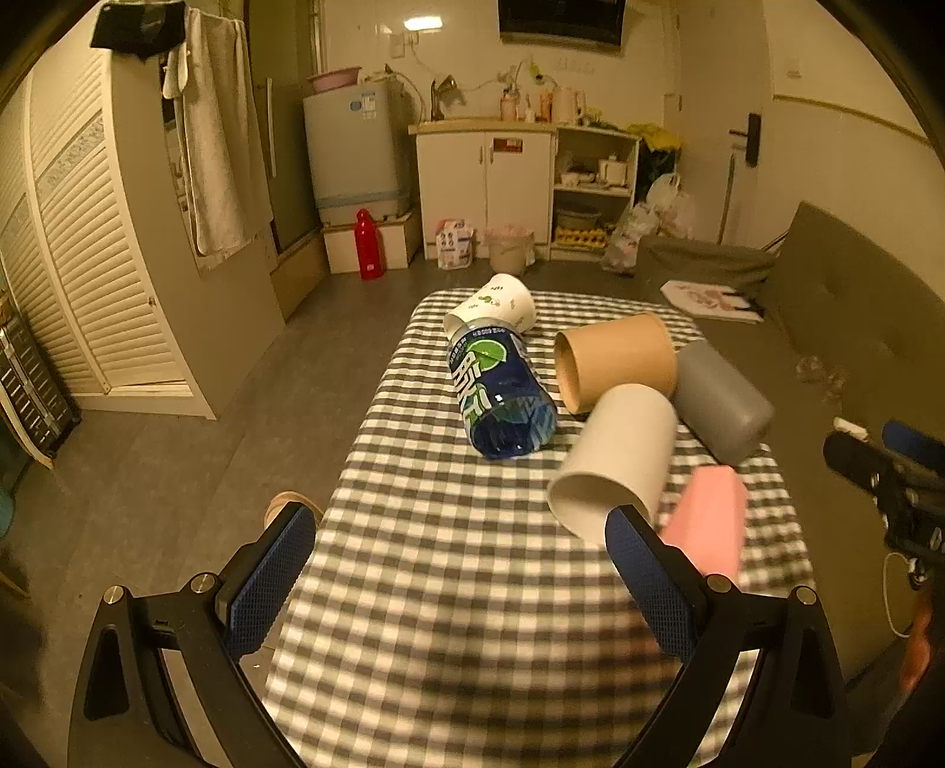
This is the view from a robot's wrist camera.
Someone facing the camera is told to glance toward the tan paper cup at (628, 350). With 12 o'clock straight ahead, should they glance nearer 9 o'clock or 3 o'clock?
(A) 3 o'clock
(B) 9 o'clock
B
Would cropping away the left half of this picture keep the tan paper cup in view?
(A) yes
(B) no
A
